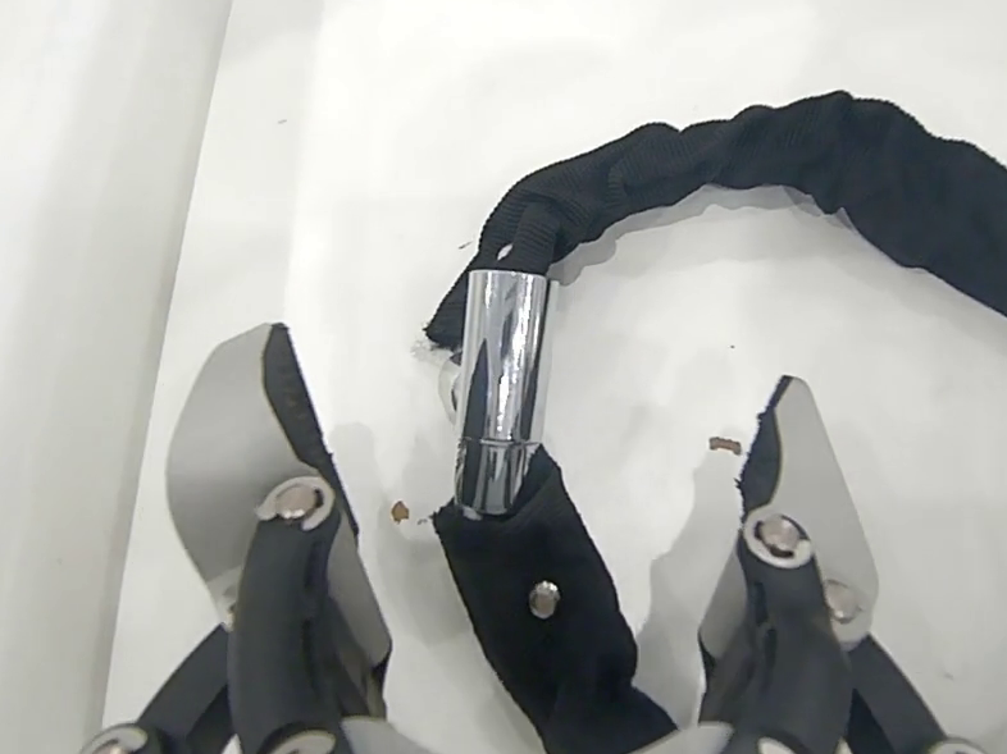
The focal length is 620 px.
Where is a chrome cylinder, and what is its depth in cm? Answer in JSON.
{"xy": [502, 348], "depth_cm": 12.2}
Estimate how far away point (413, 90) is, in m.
0.198
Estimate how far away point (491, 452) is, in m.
0.121
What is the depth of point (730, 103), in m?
0.191
